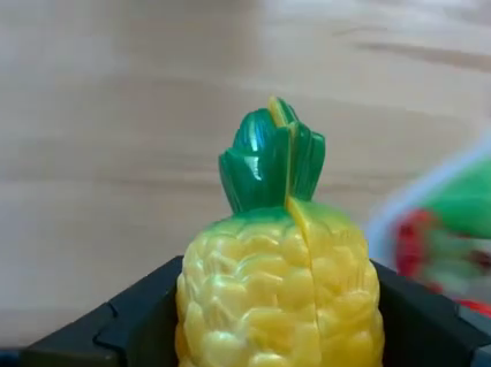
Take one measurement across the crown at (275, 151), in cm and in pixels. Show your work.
Actual size ~ 2.8 cm
Opposite edges: (219, 162), (325, 143)
Size in pixels = sqrt((325 - 219)**2 + (162 - 143)**2) = 108 px
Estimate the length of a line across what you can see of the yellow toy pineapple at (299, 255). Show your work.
Actual size ~ 4.0 cm
Opposite edges: (184, 255), (367, 255)
Size in pixels = 367 - 184 = 183 px
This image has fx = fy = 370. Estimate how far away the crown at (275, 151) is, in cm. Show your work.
Depth = focal length * actual size / size in pixels = 370 * 2.8 / 108 = 9.6 cm
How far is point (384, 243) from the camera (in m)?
0.23
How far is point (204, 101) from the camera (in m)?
0.24
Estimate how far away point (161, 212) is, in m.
0.22
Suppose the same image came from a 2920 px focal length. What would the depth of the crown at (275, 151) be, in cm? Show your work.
Depth = focal length * actual size / size in pixels = 2920 * 2.8 / 108 = 75.7 cm
